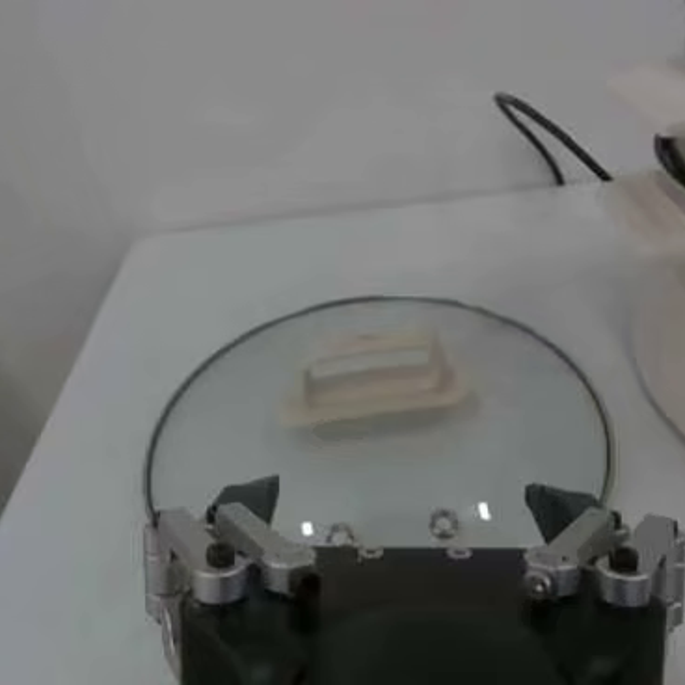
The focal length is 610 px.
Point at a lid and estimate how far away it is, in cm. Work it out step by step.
Pixel: (408, 408)
Opposite edges: (166, 413), (609, 430)
Size in the image = √((609 − 166)² + (430 − 413)²) = 443 px
Real size ≈ 27.5 cm
Distance from the camera = focal length × real size / size in the image = 610 × 27.5 / 443 = 37.9 cm
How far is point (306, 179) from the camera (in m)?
0.597
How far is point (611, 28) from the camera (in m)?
0.546
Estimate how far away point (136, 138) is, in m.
0.558
